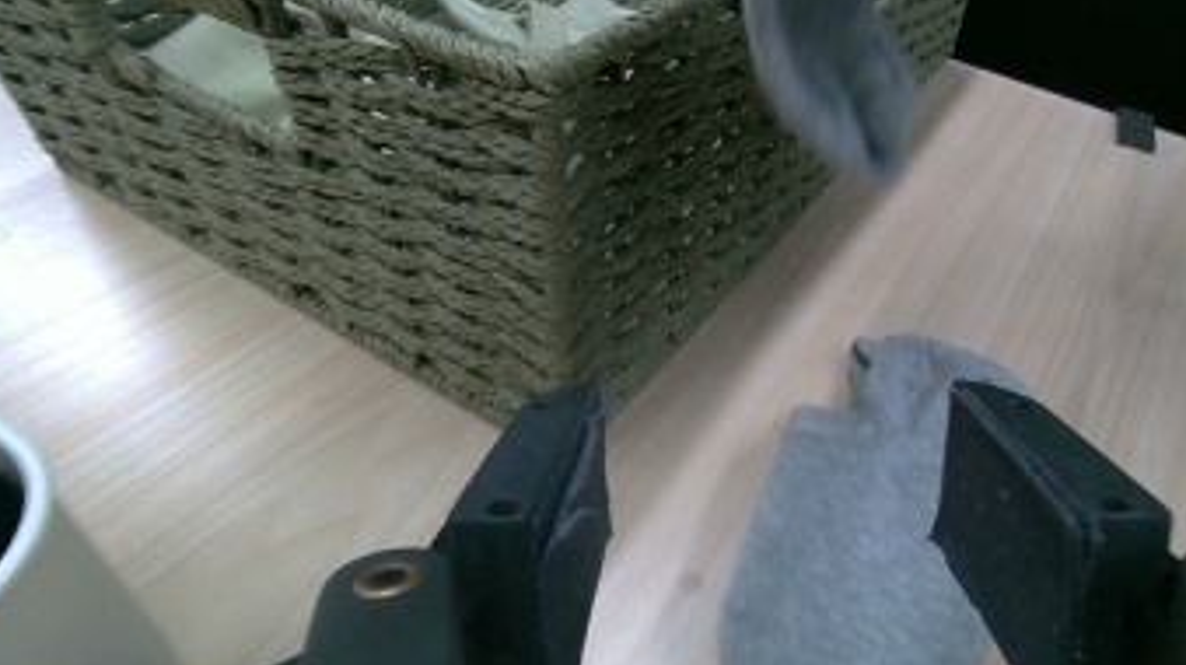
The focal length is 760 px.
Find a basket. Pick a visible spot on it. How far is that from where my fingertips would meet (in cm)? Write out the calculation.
Where the fingertips would meet: at (773, 435), depth: about 11.2 cm
Basket: at (509, 208), depth: about 17.1 cm
Forward = object depth - fingertip depth = 17.1 - 11.2 = 5.9 cm
Right of the fingertips: about -5.4 cm
Down from the fingertips: about -4.8 cm
Straight-line distance = sqrt(forward^2 + right^2 + down^2) = sqrt(5.9^2 + (-5.4)^2 + (-4.8)^2) = 9.3 cm
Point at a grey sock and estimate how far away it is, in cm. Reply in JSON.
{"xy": [855, 642], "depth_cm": 19.8}
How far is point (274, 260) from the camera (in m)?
0.25
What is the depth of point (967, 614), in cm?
20.2
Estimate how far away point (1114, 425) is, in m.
0.26
